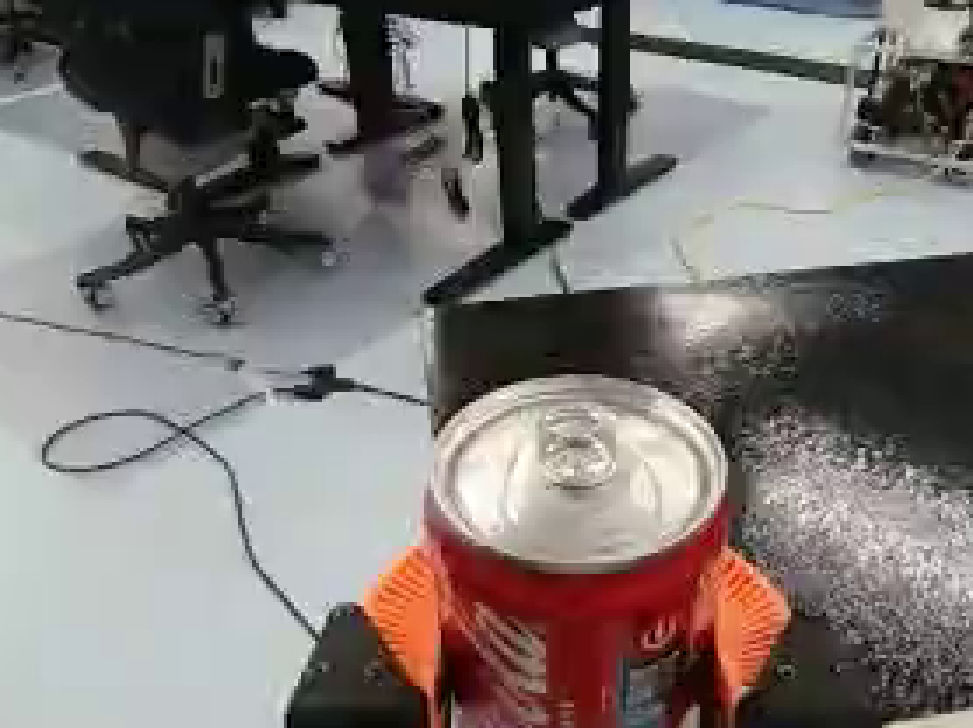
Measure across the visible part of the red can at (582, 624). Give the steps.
Physical size ≈ 4.7 cm
Opposite edges: (449, 624), (705, 624)
Size in the image = 705 - 449 = 256 px
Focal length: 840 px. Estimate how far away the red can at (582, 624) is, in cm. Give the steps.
Depth = focal length * physical size / size in the image = 840 * 4.7 / 256 = 15.4 cm
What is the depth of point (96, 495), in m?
1.572
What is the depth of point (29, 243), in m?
2.453
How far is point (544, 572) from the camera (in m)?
0.140
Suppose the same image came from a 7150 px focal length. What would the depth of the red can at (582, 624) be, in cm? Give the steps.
Depth = focal length * physical size / size in the image = 7150 * 4.7 / 256 = 131.3 cm
